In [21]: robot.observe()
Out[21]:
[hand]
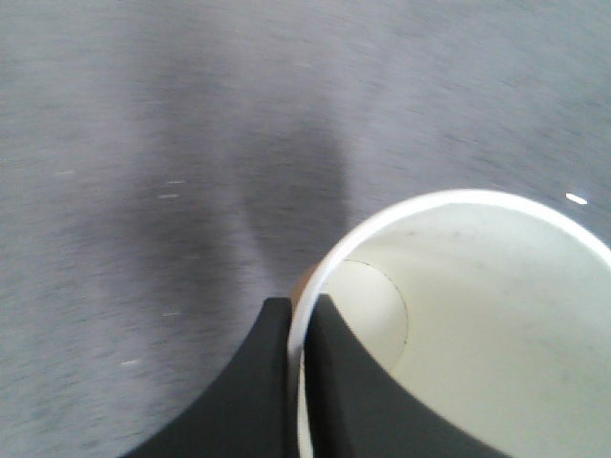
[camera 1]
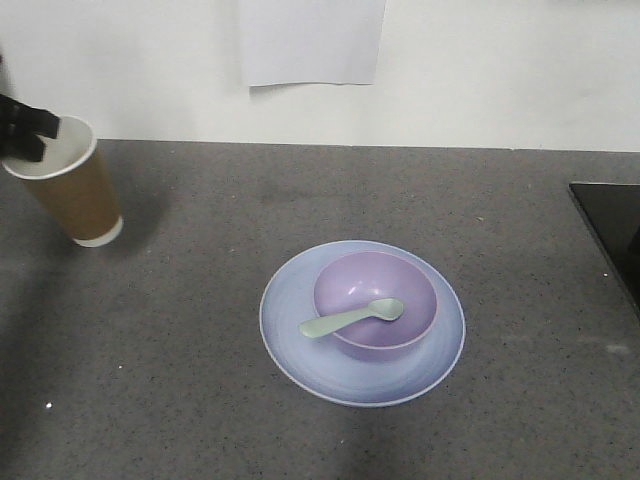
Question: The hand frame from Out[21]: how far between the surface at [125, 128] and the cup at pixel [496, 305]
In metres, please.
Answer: 0.269

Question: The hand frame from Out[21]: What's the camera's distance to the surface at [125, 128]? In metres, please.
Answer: 0.327

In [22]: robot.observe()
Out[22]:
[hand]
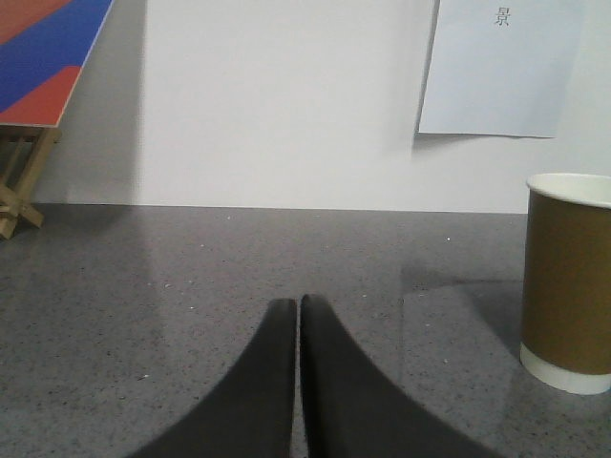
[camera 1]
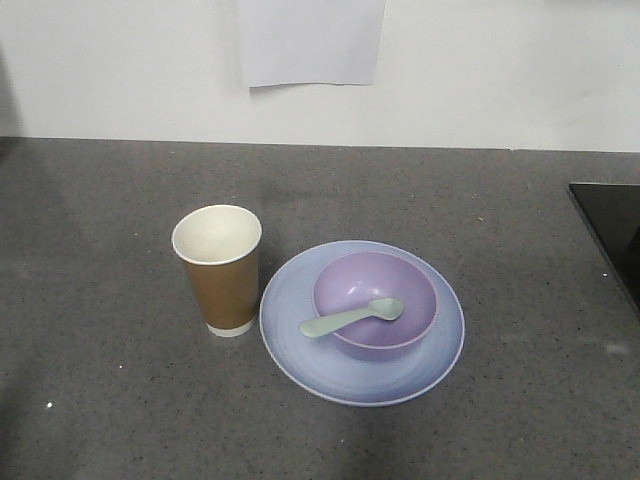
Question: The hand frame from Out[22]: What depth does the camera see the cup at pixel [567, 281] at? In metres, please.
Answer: 0.296

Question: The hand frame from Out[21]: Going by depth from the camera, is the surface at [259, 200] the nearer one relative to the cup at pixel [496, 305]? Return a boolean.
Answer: false

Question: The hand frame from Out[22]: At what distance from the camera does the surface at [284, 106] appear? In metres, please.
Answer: 0.662

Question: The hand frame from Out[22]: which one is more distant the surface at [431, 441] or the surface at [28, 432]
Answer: surface at [28, 432]

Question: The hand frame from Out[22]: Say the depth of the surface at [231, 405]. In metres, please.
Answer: 0.072

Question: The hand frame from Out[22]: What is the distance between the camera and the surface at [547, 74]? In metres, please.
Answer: 0.645

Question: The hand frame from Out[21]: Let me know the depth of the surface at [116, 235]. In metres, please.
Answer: 0.305

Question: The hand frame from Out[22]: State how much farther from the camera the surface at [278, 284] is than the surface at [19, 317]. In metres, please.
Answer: 0.072

